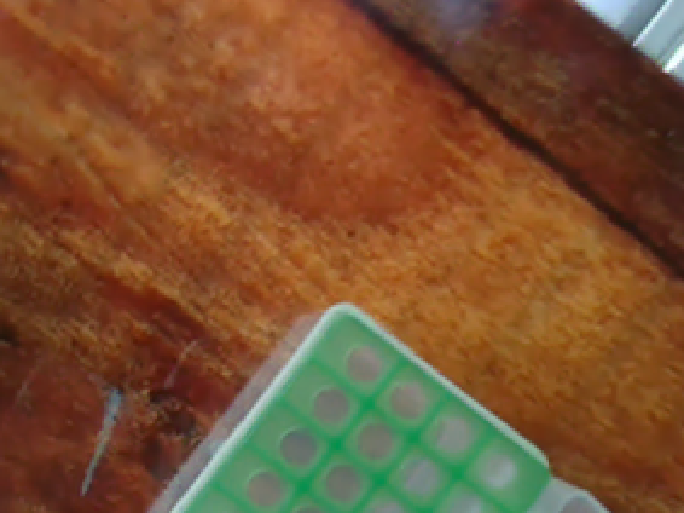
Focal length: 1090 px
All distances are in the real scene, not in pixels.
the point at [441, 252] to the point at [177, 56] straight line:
5.6in
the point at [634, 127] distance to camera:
19.7in
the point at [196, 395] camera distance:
18.5in
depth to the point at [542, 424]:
19.3in
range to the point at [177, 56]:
18.7in
